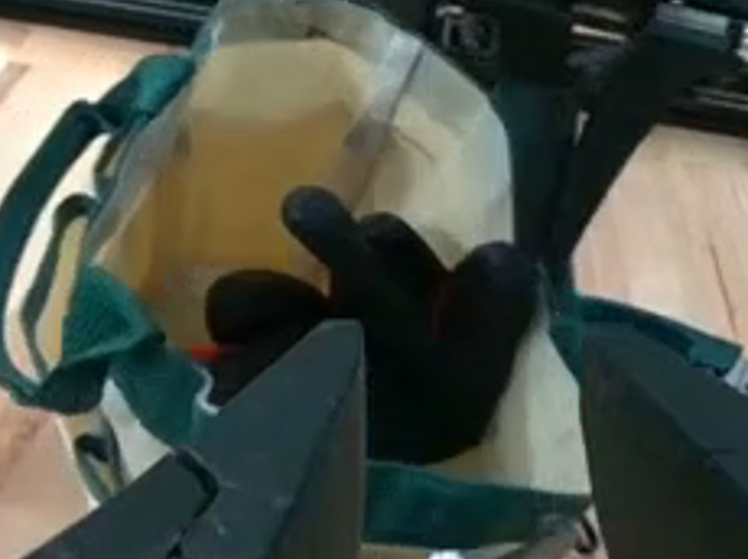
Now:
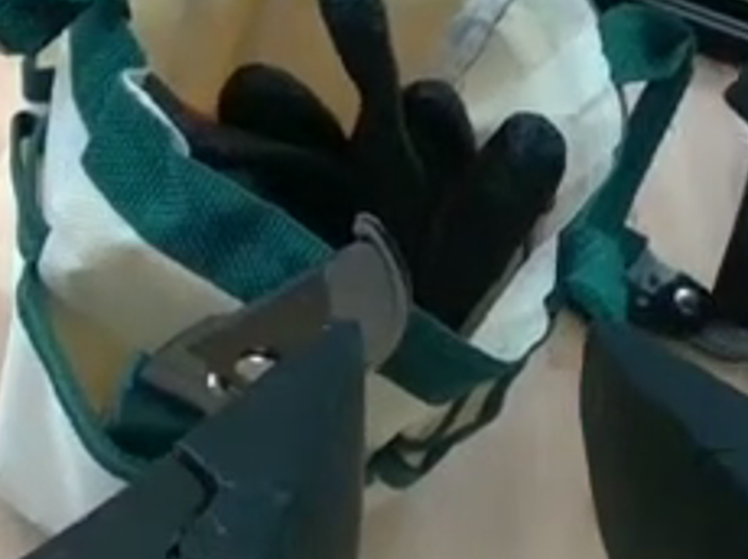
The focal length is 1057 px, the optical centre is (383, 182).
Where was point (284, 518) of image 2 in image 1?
on the gripper
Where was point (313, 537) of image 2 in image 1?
on the gripper
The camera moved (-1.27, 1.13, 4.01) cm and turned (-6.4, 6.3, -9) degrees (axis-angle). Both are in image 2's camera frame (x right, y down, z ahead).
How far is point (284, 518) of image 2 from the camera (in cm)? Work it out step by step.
Same point in image 1: it moves with the camera, so can't triangulate
Estimated depth ≈ 6.5 cm
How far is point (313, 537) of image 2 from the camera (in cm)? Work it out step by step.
Same point in image 1: it moves with the camera, so can't triangulate
Estimated depth ≈ 7.3 cm
